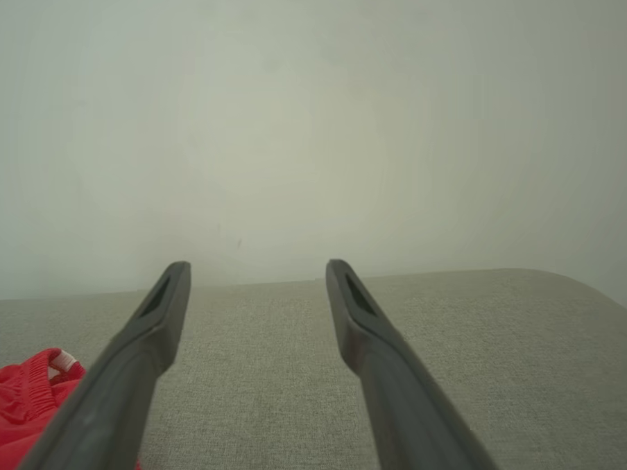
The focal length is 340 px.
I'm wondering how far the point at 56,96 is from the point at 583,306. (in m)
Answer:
About 0.731m.
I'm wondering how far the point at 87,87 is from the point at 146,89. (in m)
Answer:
About 0.092m.
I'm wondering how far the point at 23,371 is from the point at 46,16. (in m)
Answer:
About 0.497m.
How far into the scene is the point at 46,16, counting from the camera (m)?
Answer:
Its depth is about 0.430m.
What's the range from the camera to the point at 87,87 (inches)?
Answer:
I'd say 18.3in.
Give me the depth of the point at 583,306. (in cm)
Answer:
Around 37.3cm.
